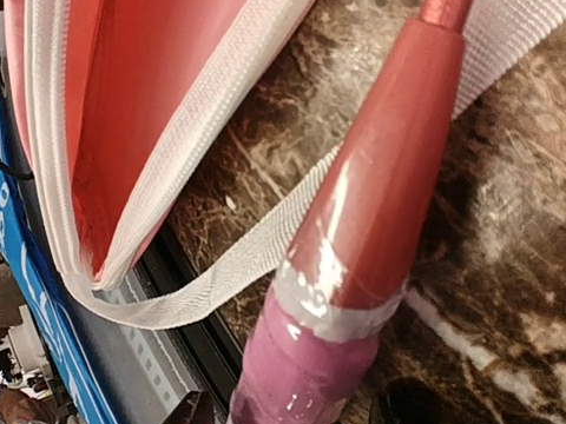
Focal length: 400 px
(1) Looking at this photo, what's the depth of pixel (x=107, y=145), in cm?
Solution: 13.7 cm
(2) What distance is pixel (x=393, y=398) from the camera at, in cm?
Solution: 9.0 cm
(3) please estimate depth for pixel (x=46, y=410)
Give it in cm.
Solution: 63.7 cm
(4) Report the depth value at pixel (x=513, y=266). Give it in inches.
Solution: 2.5 in
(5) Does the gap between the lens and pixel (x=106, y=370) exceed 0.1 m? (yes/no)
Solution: yes
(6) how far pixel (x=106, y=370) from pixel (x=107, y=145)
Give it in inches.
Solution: 10.7 in
